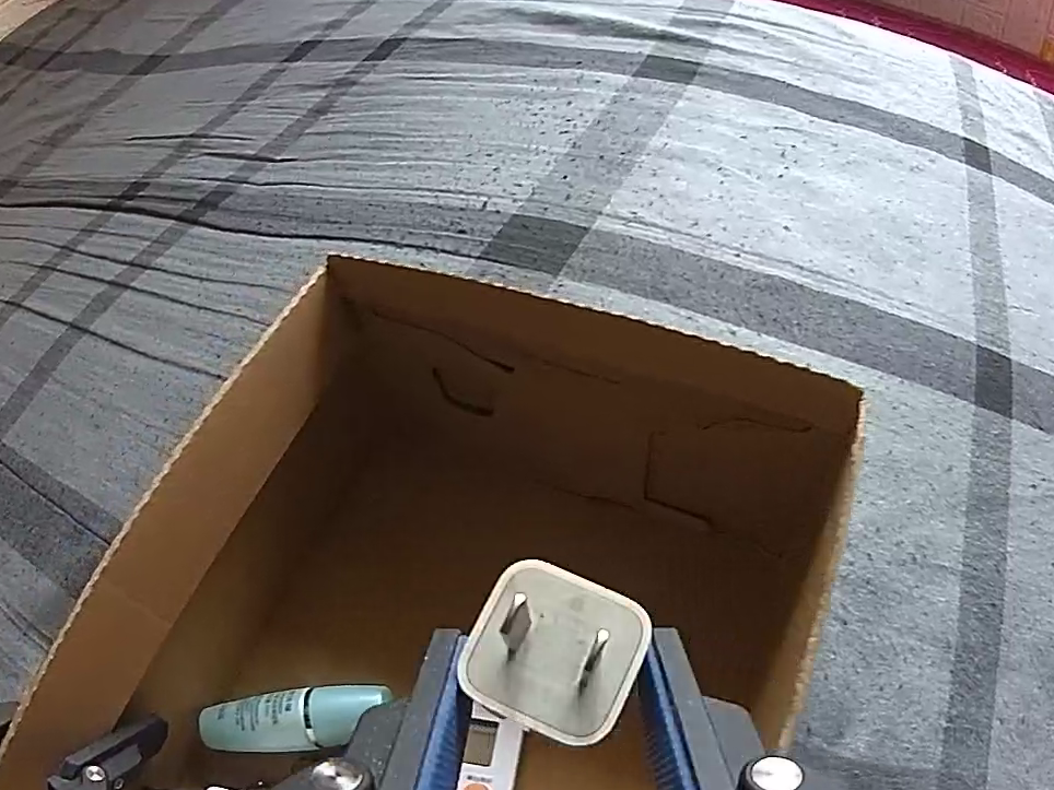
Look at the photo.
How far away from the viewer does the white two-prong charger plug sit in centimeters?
10.3 centimetres from the camera.
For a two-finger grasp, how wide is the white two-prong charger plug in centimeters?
About 2.7 centimetres across.
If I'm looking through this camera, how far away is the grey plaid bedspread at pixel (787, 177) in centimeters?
About 46.7 centimetres.
